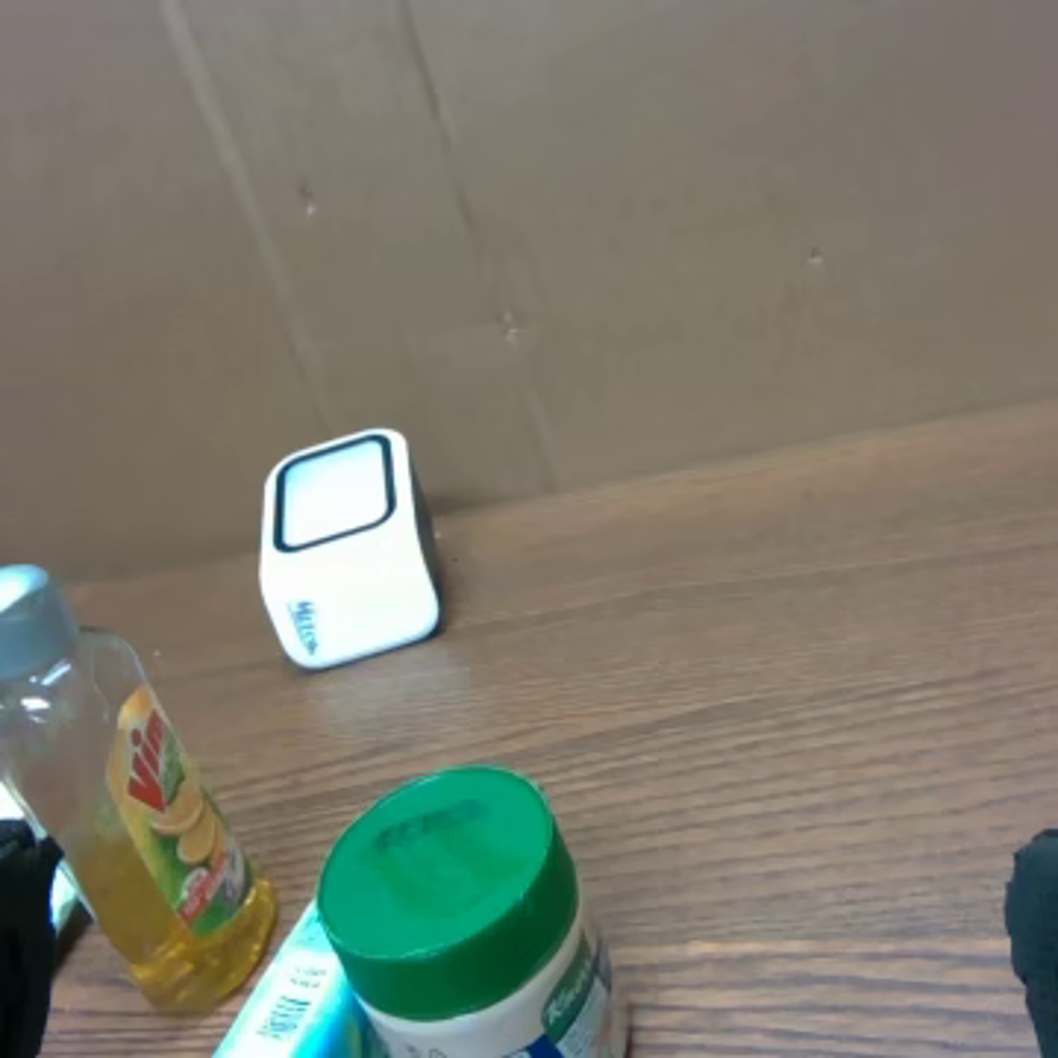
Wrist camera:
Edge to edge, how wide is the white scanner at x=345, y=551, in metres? roughly 0.094 metres
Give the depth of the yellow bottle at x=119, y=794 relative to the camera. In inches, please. It's about 12.0 inches away.
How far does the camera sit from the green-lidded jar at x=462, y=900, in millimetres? The camera is 235 millimetres from the green-lidded jar at x=462, y=900.
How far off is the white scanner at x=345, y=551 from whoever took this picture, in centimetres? 51.0 centimetres.
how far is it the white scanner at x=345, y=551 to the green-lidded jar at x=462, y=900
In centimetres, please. Just about 30.0 centimetres.
